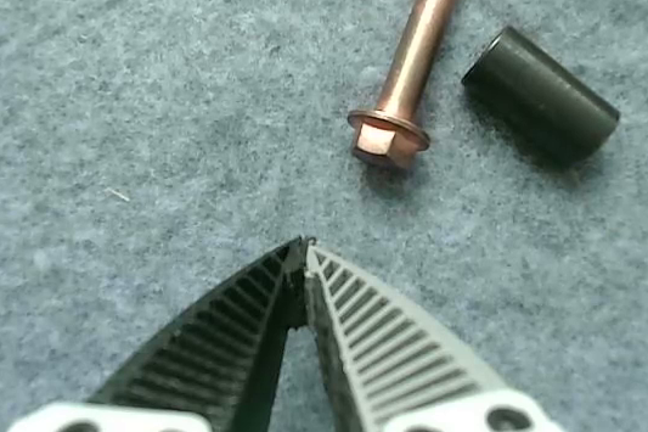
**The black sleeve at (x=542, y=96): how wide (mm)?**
18 mm

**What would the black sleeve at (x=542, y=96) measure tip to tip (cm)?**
3.4 cm

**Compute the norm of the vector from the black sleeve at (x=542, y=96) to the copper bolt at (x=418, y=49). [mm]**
31 mm

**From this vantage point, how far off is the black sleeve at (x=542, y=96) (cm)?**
12.7 cm

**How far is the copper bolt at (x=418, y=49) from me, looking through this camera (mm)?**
134 mm

